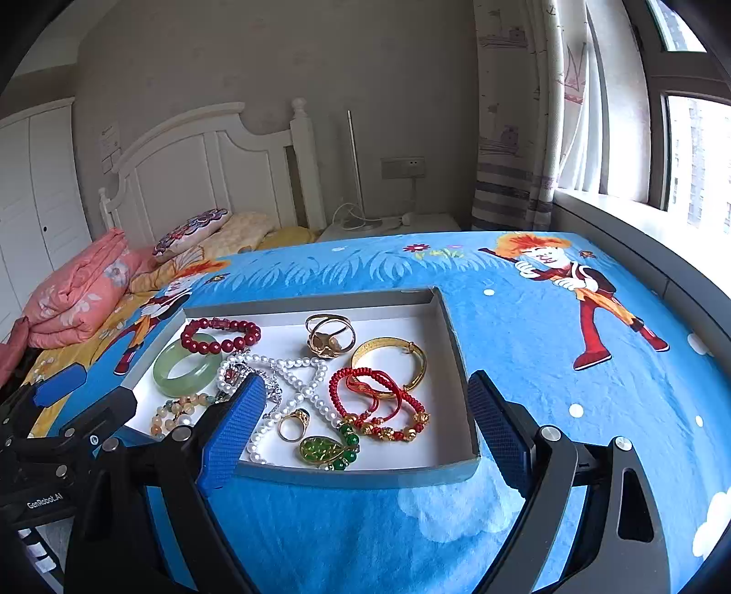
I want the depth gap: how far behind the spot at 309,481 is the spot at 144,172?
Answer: roughly 91.8 cm
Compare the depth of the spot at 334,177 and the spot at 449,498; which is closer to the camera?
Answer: the spot at 449,498
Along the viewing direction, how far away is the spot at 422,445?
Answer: roughly 15.6 cm
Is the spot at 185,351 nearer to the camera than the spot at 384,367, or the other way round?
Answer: the spot at 384,367
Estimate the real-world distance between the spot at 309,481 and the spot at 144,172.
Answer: roughly 170.3 cm
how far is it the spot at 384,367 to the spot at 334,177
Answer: roughly 104.4 cm
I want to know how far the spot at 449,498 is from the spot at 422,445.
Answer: roughly 4.0 cm
